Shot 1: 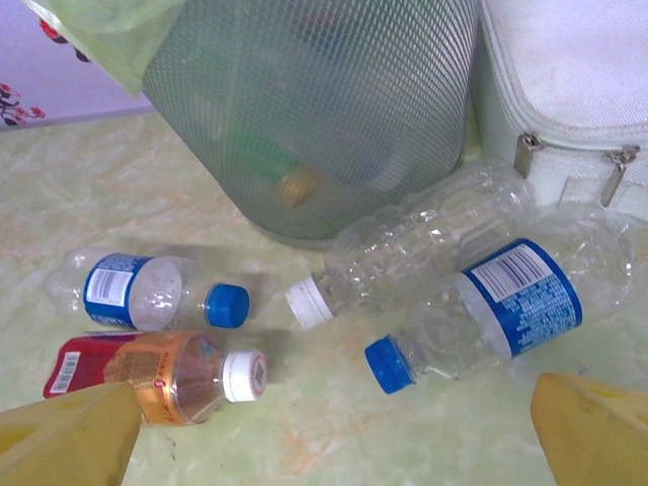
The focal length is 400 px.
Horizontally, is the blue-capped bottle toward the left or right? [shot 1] Right
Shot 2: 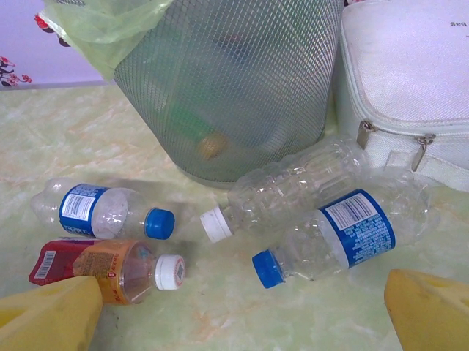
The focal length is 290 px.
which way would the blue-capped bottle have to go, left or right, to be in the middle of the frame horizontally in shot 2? Left
